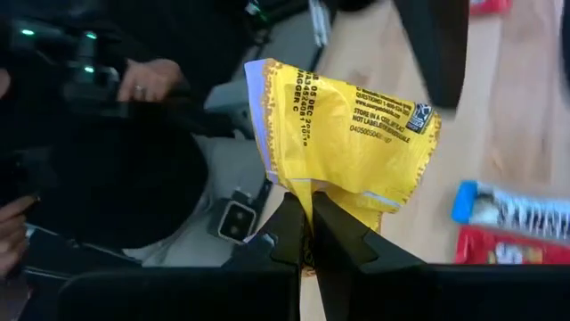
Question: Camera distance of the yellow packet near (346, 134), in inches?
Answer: It's about 3.9 inches away.

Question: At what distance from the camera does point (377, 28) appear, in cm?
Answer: Its depth is about 40.5 centimetres.

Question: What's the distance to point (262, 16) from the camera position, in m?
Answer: Looks like 0.643 metres.

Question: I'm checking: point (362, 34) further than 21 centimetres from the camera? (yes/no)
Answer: Yes.

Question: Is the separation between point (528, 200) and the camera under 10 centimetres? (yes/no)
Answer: No.

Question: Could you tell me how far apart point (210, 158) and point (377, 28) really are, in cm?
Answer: They're about 62.9 centimetres apart.

